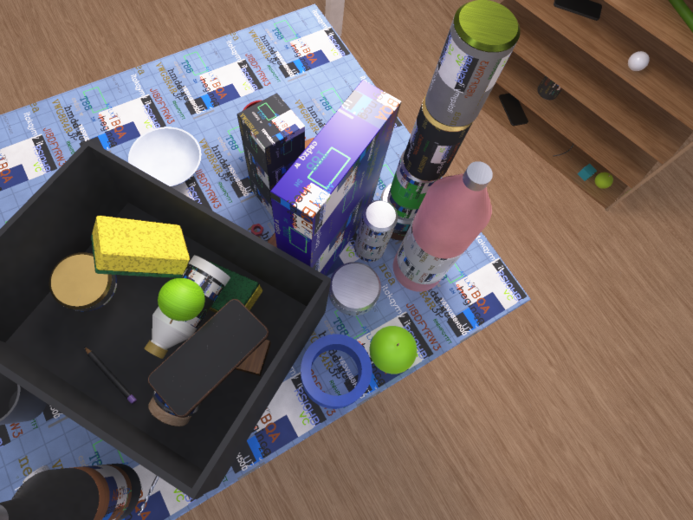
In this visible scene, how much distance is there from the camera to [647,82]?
4.694ft

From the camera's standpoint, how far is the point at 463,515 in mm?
1385

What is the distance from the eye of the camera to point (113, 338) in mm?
739

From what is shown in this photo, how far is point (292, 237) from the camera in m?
0.60

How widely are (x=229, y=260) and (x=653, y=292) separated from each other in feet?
5.21

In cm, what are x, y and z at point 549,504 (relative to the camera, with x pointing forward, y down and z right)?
(141.6, 72.9, 60.5)

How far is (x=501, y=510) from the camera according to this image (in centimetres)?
139.9

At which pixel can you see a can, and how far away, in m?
(354, 289), 0.769 m

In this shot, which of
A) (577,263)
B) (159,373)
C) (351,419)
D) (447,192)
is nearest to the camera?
(447,192)

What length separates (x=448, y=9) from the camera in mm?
2127

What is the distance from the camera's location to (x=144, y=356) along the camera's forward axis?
2.404ft

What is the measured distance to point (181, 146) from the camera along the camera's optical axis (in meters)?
0.87

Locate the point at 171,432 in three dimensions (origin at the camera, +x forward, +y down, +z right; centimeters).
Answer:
(69.7, 25.3, -25.7)

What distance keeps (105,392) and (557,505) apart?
132.9 centimetres

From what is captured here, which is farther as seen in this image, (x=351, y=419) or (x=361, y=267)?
(x=351, y=419)

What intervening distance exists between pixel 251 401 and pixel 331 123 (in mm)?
342

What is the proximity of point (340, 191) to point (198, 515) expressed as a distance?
1.17 metres

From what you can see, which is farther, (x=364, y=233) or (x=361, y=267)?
(x=361, y=267)

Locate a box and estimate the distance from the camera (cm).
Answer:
(334, 178), 53.2 cm

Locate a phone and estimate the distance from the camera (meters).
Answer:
[208,358], 0.639 meters
